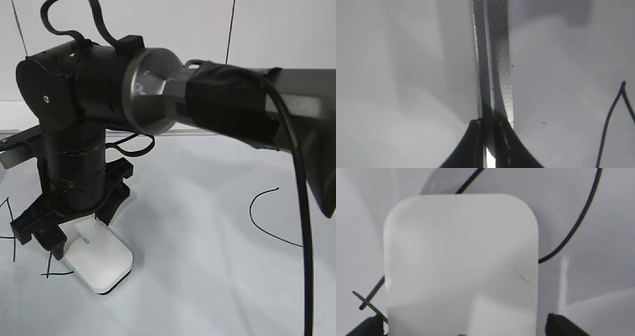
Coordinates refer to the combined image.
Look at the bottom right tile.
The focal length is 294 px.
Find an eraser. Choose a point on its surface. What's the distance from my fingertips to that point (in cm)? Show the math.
Where the fingertips would meet: pixel (463, 335), depth ~ 12.1 cm
Eraser: pixel (461, 260), depth ~ 11.3 cm
Ahead = object depth - fingertip depth = 11.3 - 12.1 = -0.8 cm
Right of the fingertips ~ 0.0 cm
Down from the fingertips ~ -3.0 cm
Straight-line distance = sqrt(ahead**2 + right**2 + down**2) = sqrt((-0.8)**2 + 0.0**2 + (-3.0)**2) = 3.1 cm
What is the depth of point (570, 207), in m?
0.139
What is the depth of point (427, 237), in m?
0.112
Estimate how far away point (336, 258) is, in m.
0.152
